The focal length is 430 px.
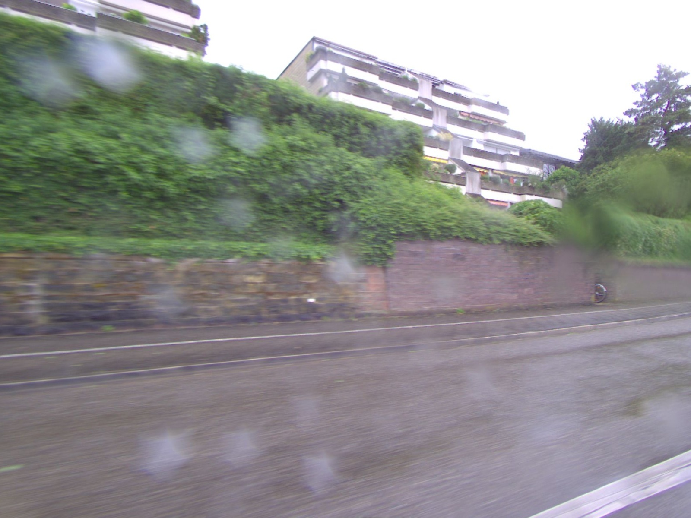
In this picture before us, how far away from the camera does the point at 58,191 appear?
824 centimetres

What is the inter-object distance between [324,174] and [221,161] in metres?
2.42

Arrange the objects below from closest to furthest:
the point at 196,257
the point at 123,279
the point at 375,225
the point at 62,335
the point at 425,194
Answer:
the point at 62,335 < the point at 123,279 < the point at 196,257 < the point at 375,225 < the point at 425,194

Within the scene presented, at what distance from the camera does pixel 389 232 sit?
10579 millimetres

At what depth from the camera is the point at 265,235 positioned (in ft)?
33.2

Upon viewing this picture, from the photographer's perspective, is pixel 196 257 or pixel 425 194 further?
pixel 425 194

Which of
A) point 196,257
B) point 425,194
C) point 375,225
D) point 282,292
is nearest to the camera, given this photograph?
point 196,257

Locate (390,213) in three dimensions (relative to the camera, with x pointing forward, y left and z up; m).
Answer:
(10.57, -1.12, 1.09)

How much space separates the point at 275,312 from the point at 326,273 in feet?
4.90

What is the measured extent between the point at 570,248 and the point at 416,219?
34.9ft

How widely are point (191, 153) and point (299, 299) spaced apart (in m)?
3.78

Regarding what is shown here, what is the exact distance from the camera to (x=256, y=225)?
10.0 m

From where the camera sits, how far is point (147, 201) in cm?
896

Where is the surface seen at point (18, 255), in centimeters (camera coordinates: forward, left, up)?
(746, 542, 6)

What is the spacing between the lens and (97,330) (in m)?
7.75

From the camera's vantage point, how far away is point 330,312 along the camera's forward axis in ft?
32.5

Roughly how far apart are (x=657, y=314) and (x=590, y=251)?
537cm

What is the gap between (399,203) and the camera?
10.7 m

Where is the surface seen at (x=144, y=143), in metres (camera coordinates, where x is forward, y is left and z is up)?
(8.84, 4.02, 2.23)

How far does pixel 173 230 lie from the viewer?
9.17 meters

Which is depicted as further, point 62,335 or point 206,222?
point 206,222

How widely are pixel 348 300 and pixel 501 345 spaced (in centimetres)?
389

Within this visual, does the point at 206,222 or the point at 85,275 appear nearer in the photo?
the point at 85,275
